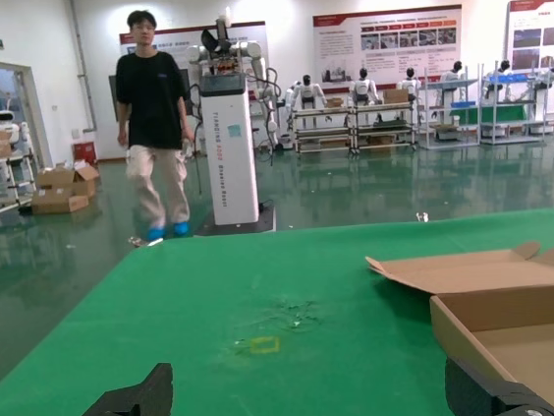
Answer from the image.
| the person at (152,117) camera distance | 2.76 m |
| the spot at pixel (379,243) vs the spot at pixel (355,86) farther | the spot at pixel (355,86) |
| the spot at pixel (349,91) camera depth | 6.46 m |
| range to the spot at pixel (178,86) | 2.82 m |
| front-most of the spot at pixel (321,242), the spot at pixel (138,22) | the spot at pixel (321,242) |
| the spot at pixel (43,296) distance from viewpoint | 2.49 m |
